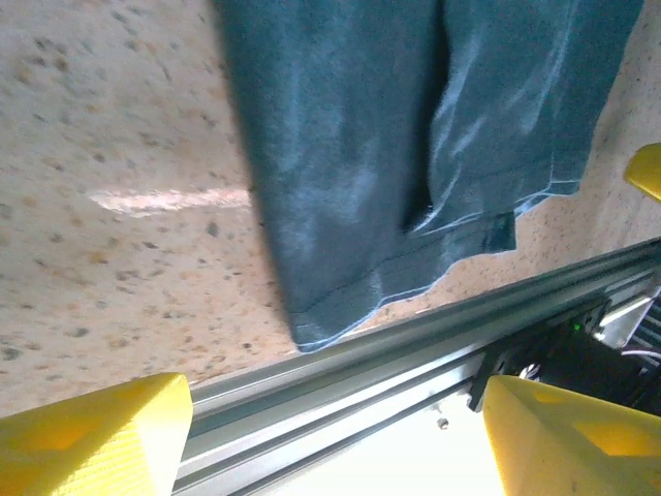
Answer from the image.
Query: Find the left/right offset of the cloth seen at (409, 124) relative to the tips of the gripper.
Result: 2.6 centimeters to the right
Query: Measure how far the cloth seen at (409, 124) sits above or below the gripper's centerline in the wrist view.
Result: 4.6 centimeters up
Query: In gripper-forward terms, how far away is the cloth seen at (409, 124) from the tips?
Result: 8.2 centimeters
